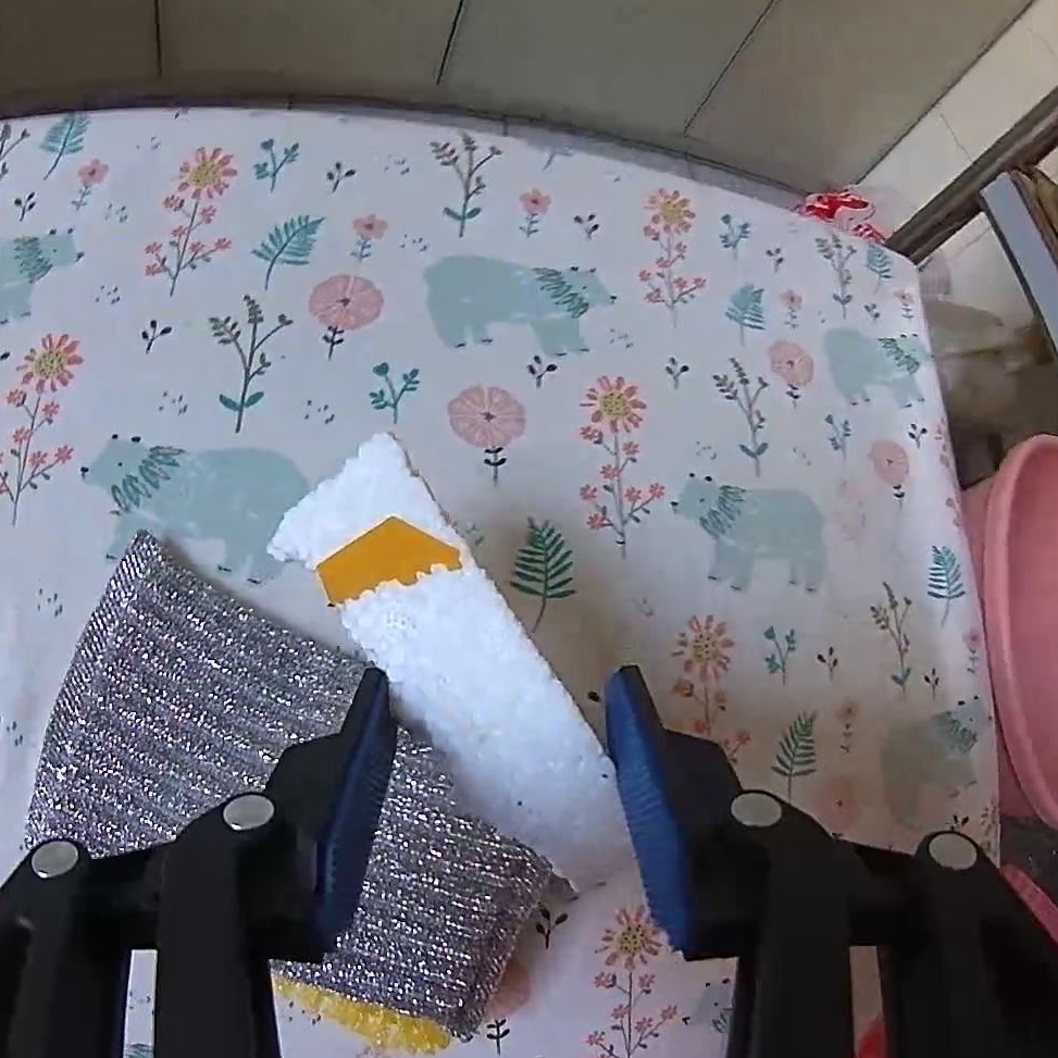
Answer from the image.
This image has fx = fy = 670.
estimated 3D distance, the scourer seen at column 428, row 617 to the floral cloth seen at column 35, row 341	15.5 cm
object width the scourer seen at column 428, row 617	2.7 cm
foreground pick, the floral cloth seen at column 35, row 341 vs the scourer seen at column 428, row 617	the scourer
